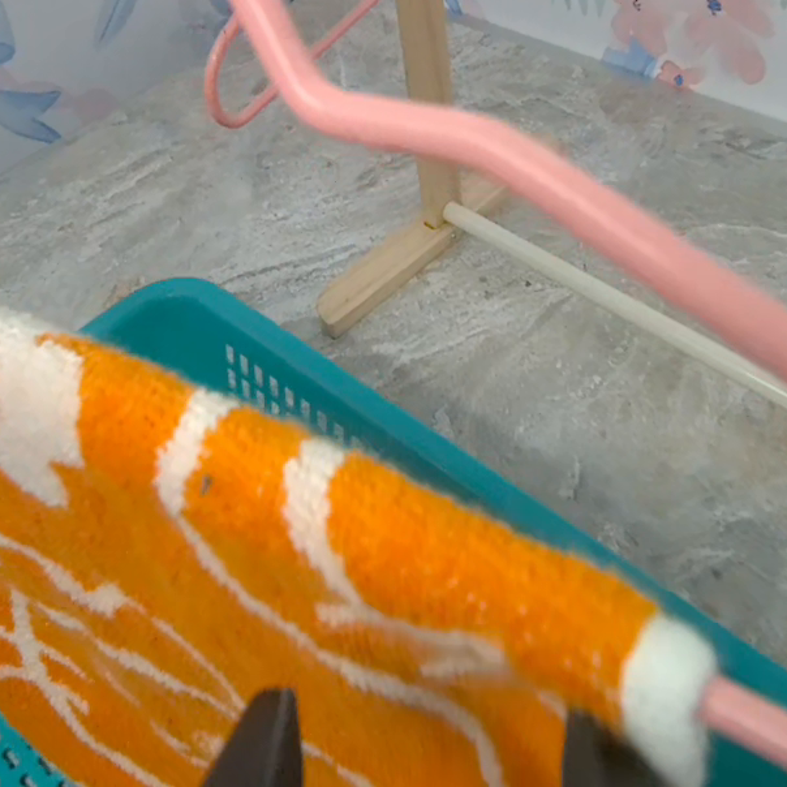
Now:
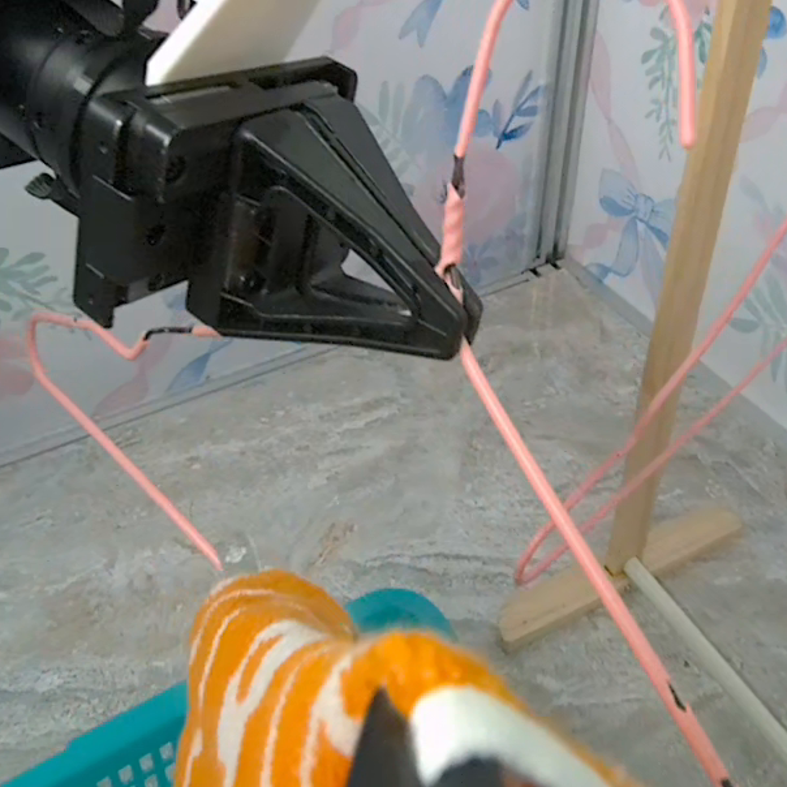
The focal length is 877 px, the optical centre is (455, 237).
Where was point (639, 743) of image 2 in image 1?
[490, 369]
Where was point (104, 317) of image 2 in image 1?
moved
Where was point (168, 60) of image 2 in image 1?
out of view
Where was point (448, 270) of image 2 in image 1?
moved
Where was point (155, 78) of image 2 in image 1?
out of view
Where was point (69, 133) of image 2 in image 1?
out of view
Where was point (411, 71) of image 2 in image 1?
out of view
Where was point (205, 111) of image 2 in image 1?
moved
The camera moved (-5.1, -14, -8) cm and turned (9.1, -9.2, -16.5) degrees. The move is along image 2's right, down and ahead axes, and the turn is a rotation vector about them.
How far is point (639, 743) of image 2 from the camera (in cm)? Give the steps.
Match in image 1: (490, 369)
Lens distortion: small, but non-square pixels can throw off triangulation
Estimated depth ≈ 56.7 cm
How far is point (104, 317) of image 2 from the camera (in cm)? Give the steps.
Match in image 1: it moved, so can't triangulate
Estimated depth ≈ 25.5 cm
